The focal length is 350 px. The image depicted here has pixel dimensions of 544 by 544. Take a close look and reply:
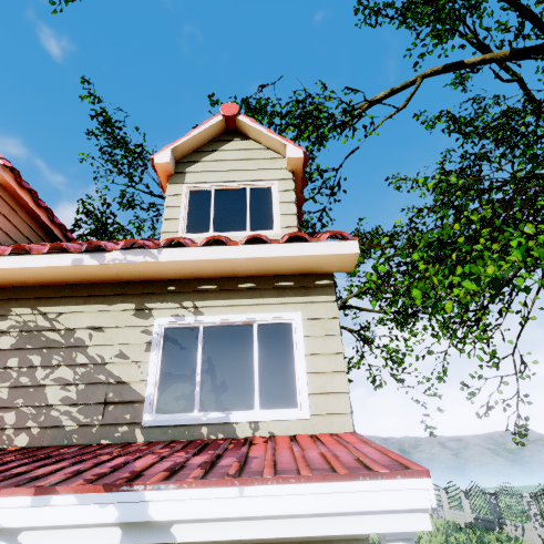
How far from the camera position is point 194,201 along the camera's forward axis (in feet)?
19.5

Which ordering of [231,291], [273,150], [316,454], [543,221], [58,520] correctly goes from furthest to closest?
1. [543,221]
2. [273,150]
3. [231,291]
4. [316,454]
5. [58,520]

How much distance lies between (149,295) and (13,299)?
6.28 ft

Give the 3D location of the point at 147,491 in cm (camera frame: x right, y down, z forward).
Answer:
(-75, 132, 205)

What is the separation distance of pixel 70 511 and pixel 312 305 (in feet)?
11.5

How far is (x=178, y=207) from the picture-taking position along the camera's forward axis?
5.82m

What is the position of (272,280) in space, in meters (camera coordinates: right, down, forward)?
(0.00, 0.14, 5.10)

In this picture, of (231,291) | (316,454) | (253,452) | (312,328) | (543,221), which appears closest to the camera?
(316,454)

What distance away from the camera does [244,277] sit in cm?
514

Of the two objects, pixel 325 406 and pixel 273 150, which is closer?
pixel 325 406

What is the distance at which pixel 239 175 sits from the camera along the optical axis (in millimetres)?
6148

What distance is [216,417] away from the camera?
13.6ft

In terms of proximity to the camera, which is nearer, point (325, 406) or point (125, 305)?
point (325, 406)

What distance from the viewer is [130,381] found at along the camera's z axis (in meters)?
4.40

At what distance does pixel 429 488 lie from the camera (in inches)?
79.8

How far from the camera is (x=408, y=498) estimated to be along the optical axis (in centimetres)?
200

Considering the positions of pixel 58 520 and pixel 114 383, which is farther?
pixel 114 383

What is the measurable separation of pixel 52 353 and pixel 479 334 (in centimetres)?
1187

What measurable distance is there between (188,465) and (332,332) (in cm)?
260

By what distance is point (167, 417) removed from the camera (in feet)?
13.7

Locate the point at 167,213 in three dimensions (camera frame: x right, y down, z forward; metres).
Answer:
(-1.66, -0.92, 5.75)

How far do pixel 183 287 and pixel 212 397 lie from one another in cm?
161

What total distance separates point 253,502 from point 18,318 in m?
4.49
